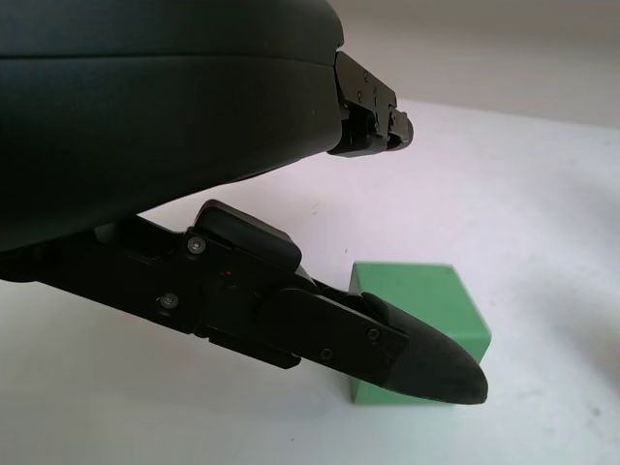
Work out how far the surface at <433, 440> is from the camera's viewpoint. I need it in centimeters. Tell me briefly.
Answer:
The camera is separated from the surface at <433, 440> by 15.7 cm.
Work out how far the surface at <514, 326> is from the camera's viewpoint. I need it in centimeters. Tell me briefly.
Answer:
The camera is separated from the surface at <514, 326> by 20.6 cm.
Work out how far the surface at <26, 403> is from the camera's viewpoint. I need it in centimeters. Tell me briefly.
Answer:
The camera is separated from the surface at <26, 403> by 16.0 cm.
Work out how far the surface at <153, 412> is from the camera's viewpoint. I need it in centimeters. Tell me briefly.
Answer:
The camera is separated from the surface at <153, 412> by 16.0 cm.
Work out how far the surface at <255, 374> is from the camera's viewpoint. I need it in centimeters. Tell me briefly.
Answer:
The camera is separated from the surface at <255, 374> by 17.7 cm.
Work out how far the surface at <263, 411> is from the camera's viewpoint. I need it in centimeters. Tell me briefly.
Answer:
The camera is separated from the surface at <263, 411> by 16.3 cm.
